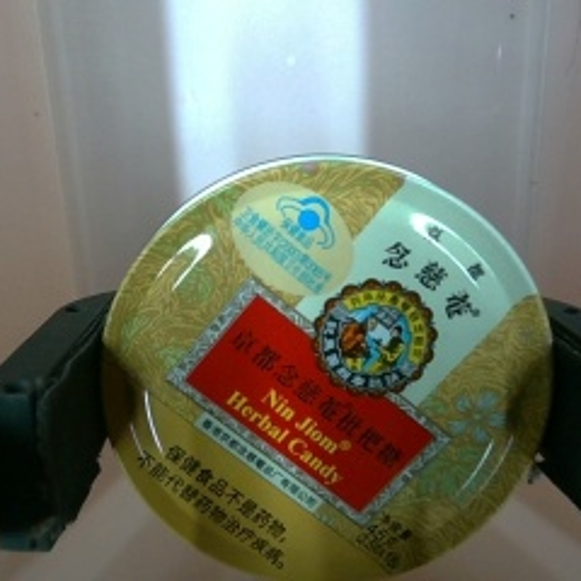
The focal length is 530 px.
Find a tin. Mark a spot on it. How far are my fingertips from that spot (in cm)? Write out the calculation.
Where the fingertips would meet: pixel (307, 320), depth ≈ 11.2 cm
Tin: pixel (330, 364), depth ≈ 6.9 cm
Ahead = object depth - fingertip depth = 6.9 - 11.2 = -4.3 cm
Right of the fingertips ≈ 0.0 cm
Down from the fingertips ≈ 0.3 cm
Straight-line distance = √(ahead² + right² + down²) = √((-4.3)² + 0.0² + 0.3²) = 4.3 cm
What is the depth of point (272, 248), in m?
0.066
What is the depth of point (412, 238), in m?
0.065
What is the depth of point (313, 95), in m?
0.152
